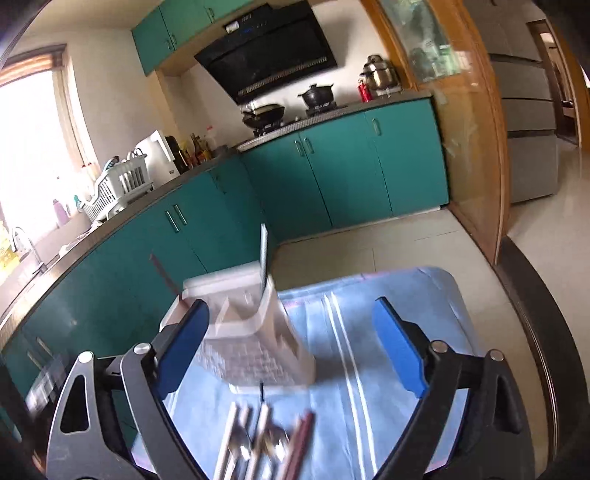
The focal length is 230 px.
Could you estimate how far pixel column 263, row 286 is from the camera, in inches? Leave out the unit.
9.2
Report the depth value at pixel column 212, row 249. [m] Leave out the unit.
1.016
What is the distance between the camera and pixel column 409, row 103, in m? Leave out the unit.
0.995
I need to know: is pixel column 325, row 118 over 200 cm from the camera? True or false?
False
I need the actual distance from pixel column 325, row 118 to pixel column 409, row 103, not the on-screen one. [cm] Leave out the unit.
51.5
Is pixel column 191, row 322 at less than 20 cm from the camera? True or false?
True
